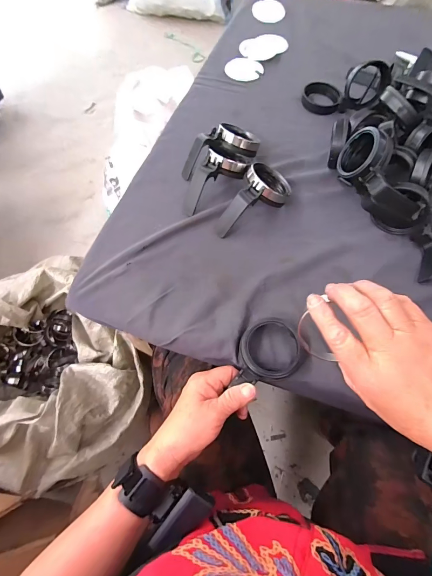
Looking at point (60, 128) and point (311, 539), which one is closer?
point (311, 539)

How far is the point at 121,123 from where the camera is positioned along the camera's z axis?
2.632ft

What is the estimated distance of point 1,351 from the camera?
783 mm

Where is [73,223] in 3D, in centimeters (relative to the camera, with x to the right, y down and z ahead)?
(-50.0, -22.7, 106.6)

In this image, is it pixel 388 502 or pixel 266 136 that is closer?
pixel 388 502

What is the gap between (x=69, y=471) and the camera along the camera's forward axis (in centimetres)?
56.8

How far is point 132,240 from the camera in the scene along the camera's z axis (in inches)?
16.84

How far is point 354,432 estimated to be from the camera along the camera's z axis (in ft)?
1.53

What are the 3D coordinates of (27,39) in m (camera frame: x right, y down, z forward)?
(-0.835, -1.102, 1.344)

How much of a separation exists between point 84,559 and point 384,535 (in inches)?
12.66

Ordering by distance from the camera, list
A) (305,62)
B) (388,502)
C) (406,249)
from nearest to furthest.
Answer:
(388,502) → (406,249) → (305,62)

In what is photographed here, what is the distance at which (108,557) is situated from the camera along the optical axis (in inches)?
10.80

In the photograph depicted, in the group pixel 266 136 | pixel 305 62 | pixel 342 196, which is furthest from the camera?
pixel 305 62

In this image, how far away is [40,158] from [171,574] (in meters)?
1.37

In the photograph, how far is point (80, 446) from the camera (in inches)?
22.79

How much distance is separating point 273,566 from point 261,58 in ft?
2.60

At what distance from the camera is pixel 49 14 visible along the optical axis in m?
1.45

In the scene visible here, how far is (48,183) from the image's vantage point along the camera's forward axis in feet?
3.78

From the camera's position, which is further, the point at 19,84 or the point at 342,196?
the point at 19,84

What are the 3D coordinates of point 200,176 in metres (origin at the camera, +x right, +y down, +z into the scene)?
(-0.022, -0.157, 0.423)

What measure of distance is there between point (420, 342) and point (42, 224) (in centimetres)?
116.3

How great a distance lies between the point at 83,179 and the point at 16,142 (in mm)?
349

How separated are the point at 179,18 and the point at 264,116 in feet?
5.46
